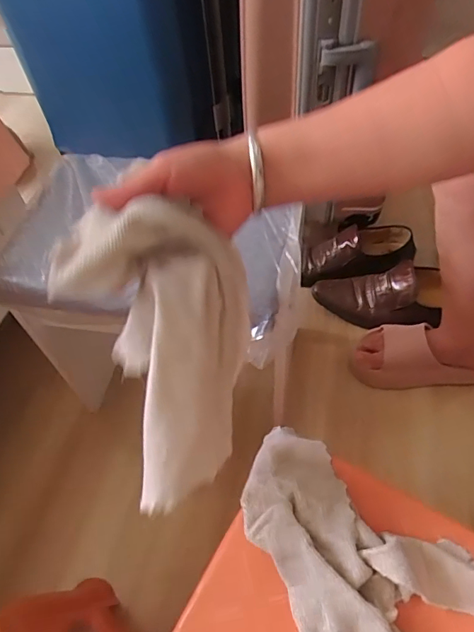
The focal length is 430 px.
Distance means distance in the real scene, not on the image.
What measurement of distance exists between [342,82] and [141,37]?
1.838ft

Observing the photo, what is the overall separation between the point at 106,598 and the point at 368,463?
0.405 meters

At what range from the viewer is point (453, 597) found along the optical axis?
325 millimetres

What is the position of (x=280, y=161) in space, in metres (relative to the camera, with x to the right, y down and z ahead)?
(0.030, -0.108, 0.301)

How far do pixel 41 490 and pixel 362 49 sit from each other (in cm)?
82.8

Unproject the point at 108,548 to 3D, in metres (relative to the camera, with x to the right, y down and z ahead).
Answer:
(-0.201, 0.364, 0.674)

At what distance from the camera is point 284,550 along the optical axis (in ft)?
1.097

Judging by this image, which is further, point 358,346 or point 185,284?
point 358,346

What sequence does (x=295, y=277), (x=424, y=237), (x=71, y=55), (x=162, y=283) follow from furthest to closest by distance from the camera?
(x=71, y=55) > (x=424, y=237) > (x=295, y=277) > (x=162, y=283)

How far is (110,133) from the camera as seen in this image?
1.241 metres

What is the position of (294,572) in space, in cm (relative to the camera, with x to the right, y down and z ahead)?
(4.4, 19.8, 33.0)

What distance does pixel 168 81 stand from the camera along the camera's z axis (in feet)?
3.810

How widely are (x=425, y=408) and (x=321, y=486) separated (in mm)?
418

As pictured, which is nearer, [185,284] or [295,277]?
[185,284]

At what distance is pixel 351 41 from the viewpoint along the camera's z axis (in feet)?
1.954

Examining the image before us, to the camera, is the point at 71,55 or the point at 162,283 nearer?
the point at 162,283

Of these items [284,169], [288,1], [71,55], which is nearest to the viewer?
[284,169]

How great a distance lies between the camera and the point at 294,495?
1.171ft

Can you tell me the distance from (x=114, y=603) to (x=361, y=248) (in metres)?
0.688

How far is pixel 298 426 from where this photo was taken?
701 mm

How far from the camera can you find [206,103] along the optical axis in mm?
1332

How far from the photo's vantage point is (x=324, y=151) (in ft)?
0.953

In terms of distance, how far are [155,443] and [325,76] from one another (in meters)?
0.589
